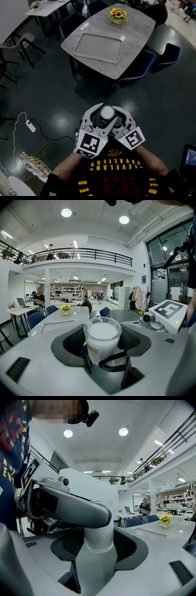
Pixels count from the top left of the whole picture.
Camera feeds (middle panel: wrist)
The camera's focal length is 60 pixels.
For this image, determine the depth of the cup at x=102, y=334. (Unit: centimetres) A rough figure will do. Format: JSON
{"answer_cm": 7}
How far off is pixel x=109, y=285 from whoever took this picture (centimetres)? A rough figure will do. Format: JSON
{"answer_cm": 602}
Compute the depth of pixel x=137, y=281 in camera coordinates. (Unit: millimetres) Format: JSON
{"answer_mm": 3120}
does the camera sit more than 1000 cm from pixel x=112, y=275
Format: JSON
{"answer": false}
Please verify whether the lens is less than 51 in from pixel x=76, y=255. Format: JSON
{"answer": false}
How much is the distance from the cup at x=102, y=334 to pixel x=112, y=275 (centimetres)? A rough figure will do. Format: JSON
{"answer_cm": 508}
